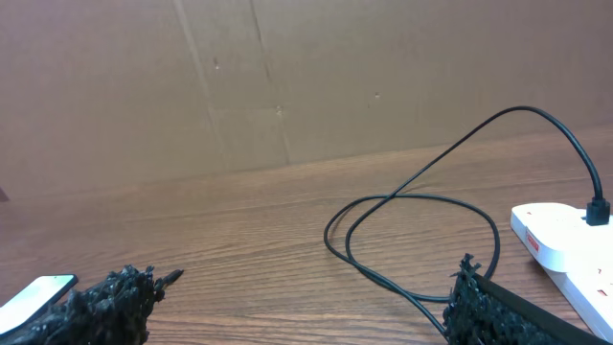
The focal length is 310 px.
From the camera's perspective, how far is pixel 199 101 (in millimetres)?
637

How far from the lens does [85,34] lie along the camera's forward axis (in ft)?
2.029

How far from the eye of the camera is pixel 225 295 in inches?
14.05

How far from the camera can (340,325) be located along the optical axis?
29.1 centimetres

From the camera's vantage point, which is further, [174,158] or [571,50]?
[174,158]

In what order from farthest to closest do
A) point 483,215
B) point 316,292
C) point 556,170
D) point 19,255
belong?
point 19,255
point 556,170
point 483,215
point 316,292

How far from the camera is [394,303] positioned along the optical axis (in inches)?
11.81

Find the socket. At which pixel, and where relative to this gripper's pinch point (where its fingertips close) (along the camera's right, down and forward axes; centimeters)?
(565, 243), offset (21.8, 2.6, 16.2)

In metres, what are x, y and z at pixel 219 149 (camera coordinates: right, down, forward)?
(-0.182, -0.048, 0.675)

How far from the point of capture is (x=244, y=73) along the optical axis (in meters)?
0.598

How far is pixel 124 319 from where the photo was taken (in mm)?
81

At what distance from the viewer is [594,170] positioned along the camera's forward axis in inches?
10.20

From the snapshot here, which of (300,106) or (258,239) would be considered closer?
(258,239)

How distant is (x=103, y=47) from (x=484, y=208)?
73.8 centimetres

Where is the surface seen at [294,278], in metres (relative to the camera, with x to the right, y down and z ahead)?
(-0.011, 0.124, 0.359)

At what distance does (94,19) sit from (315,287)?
25.76 inches

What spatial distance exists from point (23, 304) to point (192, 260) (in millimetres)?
224

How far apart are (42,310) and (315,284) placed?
14.01 inches
